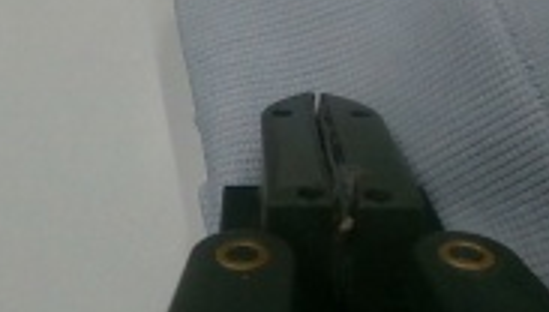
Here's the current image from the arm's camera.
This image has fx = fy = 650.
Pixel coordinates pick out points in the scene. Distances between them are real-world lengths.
The distance of the point at (x=43, y=163) from the point at (x=265, y=52) is about 5.2 centimetres.
The depth of the point at (x=508, y=181) is 9.7 centimetres.
The Euclidean distance from the point at (x=508, y=181) to the point at (x=205, y=79) measures 5.6 centimetres.
